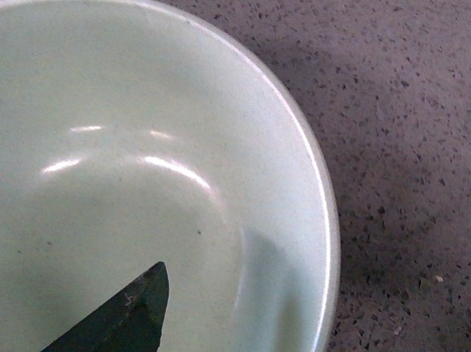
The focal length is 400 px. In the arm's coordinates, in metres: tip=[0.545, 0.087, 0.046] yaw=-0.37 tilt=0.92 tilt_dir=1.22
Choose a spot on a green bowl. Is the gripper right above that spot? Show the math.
Green bowl: at (135, 139)
Where the gripper would land: (322, 273)
Offset right in the image ~ -0.062 m
Offset up in the image ~ 0.048 m
Image right, in the arm's axes = (cos(yaw), sin(yaw)) = (cos(-0.37), sin(-0.37)) = (0.932, -0.362)
Image up, in the arm's axes = (-sin(yaw), cos(yaw)) = (0.362, 0.932)
Move = offset right * image right + offset up * image up = -0.062 * (0.932, -0.362) + 0.048 * (0.362, 0.932) = (-0.040, 0.067) m
New position = tip + move = (0.545, 0.087) + (-0.040, 0.067) = (0.505, 0.154) m
Distance to move = sqrt((-0.040)**2 + 0.067**2) = 0.078 m
Lined up (within 0.02 m)? 0.078 >= 0.02, so no
